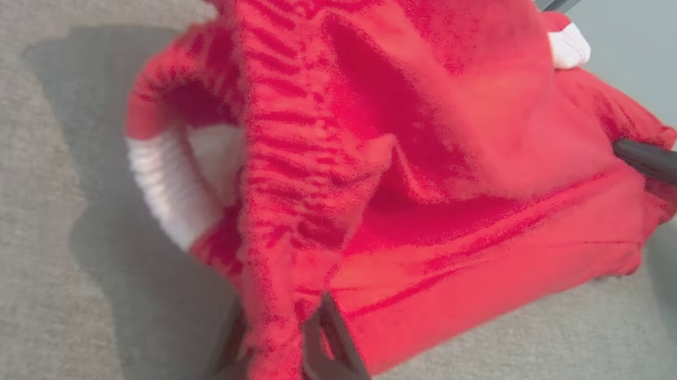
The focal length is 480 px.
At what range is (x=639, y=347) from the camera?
23.2cm

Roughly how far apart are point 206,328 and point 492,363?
105 millimetres

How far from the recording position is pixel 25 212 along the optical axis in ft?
0.324

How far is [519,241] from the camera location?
184mm

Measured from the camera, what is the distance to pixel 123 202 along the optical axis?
0.372 ft

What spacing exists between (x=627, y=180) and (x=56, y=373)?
0.274 metres

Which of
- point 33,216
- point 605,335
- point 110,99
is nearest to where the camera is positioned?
point 33,216

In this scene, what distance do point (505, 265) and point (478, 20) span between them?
0.087 m

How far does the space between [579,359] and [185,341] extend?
0.165 metres

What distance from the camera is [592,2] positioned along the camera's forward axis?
0.832m

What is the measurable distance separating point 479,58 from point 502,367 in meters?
0.104

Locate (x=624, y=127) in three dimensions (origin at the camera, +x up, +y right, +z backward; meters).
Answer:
(0.033, 0.157, -0.286)

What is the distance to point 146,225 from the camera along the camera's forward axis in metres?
0.114

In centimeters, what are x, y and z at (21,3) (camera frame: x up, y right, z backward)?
(4.9, -8.2, -12.4)

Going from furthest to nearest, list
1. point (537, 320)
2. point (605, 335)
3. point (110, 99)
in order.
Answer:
1. point (605, 335)
2. point (537, 320)
3. point (110, 99)

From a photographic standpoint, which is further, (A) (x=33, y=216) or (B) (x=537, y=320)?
(B) (x=537, y=320)

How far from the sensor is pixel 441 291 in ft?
0.500

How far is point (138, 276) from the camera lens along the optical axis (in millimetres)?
107

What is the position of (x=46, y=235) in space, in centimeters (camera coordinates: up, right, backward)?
(-0.9, -6.4, -9.9)

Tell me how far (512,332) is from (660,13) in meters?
0.876

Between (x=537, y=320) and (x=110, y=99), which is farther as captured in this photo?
(x=537, y=320)

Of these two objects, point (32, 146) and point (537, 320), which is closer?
point (32, 146)

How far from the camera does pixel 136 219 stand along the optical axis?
0.371 ft
